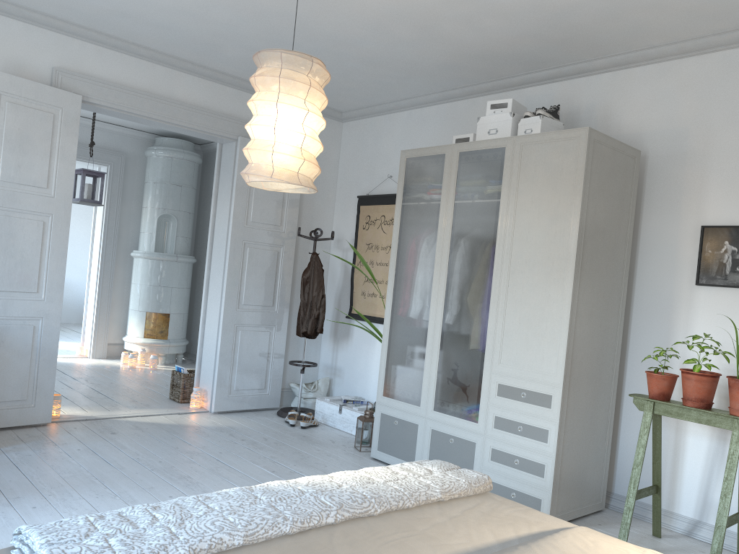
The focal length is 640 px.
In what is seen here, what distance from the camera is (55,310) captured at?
14.8ft

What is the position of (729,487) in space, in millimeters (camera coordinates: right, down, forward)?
(1667, 922, 2960)

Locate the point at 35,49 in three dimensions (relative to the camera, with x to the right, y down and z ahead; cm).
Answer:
(-228, -163, 436)

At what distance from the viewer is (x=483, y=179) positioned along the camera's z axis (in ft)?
21.2

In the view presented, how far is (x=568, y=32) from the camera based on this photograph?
12.4 feet

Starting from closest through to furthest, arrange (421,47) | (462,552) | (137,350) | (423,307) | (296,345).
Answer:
(462,552) → (421,47) → (296,345) → (423,307) → (137,350)

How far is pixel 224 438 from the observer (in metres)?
4.65

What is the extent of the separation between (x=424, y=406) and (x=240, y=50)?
2.85 metres

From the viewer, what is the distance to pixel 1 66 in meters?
4.24

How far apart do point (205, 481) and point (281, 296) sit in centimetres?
233

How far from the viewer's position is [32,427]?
175 inches

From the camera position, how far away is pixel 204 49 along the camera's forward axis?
4.70 m

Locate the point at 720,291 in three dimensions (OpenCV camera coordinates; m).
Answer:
(1.96, 0.02, 3.58)

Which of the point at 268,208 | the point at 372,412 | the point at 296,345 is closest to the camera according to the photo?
the point at 372,412

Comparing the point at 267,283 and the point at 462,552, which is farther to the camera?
the point at 267,283

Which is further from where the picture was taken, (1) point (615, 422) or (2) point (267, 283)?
(2) point (267, 283)

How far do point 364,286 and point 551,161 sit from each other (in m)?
2.52

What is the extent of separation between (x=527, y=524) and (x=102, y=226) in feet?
22.9

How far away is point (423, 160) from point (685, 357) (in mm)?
4335

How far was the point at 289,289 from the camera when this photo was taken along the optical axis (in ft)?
19.1

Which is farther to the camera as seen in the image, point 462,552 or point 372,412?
point 372,412

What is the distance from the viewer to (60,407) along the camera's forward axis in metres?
5.09

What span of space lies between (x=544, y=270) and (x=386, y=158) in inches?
98.9
